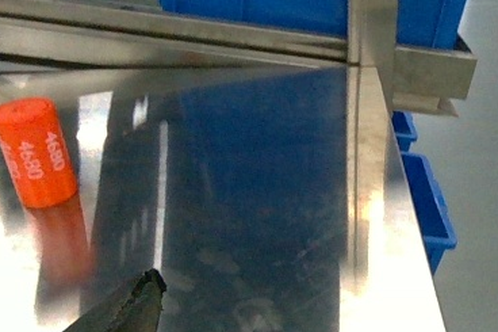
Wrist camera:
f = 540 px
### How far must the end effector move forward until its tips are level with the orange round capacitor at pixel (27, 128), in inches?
11.7

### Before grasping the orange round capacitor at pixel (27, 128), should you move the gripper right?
No

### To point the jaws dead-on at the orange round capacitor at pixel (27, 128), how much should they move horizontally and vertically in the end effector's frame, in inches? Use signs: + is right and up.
[-9.8, -4.6]

